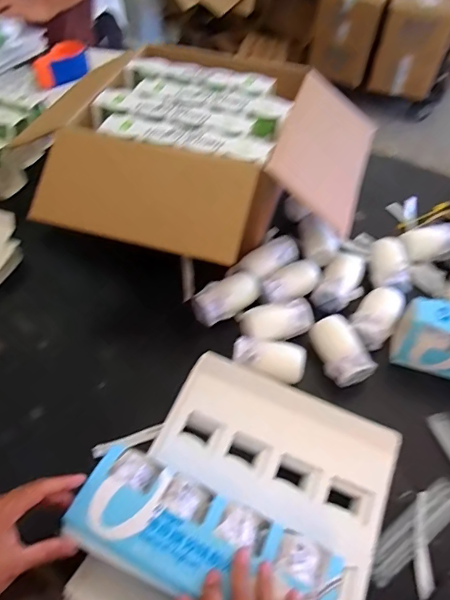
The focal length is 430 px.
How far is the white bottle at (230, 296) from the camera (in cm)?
67.8
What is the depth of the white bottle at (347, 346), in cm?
63.3
